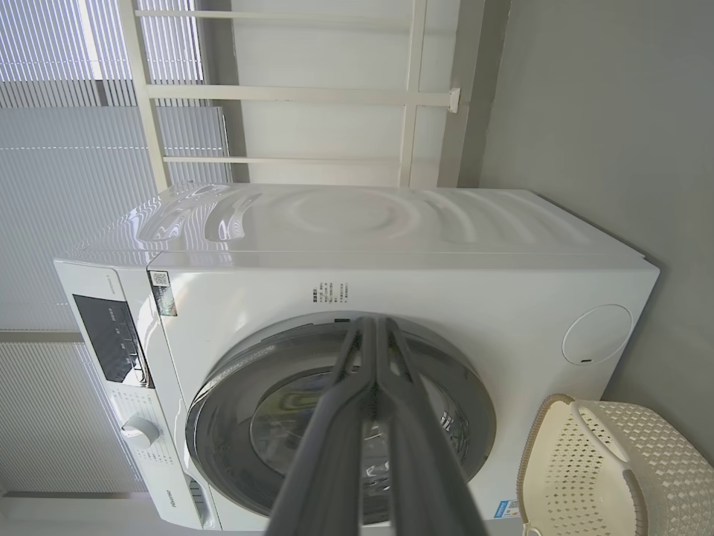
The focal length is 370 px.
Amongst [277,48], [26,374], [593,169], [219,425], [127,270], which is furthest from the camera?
[26,374]

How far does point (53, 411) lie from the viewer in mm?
1607

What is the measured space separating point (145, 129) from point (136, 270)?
76.7cm

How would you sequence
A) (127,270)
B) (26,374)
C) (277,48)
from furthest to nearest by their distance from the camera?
(26,374) → (277,48) → (127,270)

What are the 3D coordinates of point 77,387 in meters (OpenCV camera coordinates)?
(-1.191, 0.510, 1.551)

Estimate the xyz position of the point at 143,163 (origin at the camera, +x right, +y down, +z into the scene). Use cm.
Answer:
(-67.1, -32.9, 115.3)

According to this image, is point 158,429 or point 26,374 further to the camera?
point 26,374

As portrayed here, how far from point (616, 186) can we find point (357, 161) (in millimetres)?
707

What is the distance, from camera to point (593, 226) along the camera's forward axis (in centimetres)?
62.6

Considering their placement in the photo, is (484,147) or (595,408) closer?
(595,408)

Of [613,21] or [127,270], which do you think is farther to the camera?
[613,21]

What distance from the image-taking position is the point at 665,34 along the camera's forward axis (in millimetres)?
470

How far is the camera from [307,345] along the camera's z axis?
0.448 m

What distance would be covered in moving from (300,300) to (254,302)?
0.056 meters

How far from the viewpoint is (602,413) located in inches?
18.07

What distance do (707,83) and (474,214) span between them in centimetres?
32.8

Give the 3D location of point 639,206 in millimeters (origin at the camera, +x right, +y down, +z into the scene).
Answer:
(423, -92, 530)

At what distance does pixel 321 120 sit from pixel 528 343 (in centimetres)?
85.5

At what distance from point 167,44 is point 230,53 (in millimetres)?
173

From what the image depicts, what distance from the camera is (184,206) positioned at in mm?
618

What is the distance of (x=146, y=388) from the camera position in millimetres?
532

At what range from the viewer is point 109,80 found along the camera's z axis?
3.464 ft

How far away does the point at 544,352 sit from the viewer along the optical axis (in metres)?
0.523
